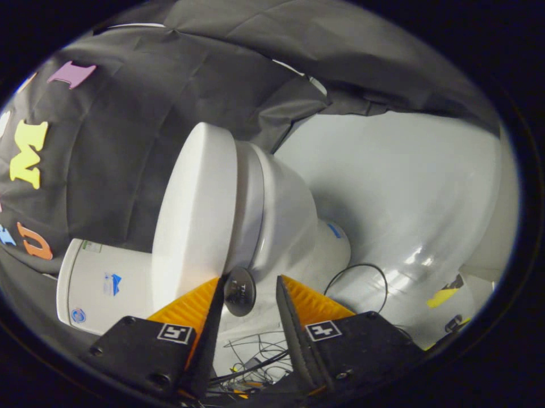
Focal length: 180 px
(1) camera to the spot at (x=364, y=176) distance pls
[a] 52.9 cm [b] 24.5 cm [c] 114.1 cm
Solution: [a]
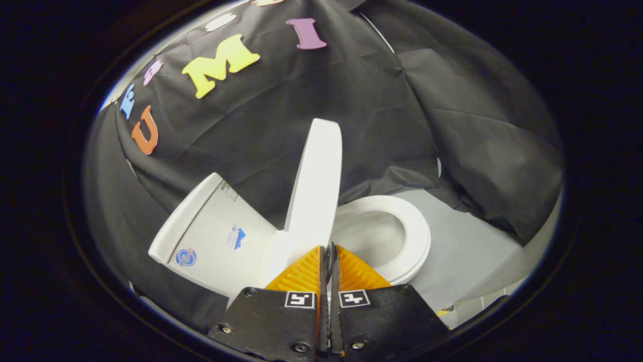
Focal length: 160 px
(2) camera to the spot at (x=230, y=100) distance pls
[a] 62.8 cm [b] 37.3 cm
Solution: [a]
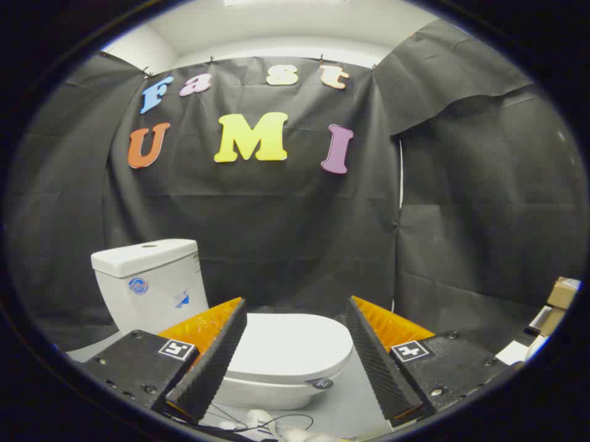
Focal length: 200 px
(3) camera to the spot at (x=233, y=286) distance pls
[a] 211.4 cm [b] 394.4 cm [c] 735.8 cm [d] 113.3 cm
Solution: [d]
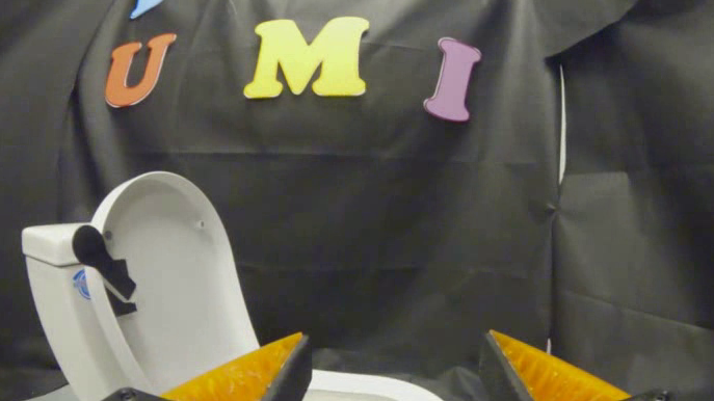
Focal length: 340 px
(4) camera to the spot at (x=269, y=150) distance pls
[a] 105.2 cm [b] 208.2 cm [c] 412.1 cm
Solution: [a]
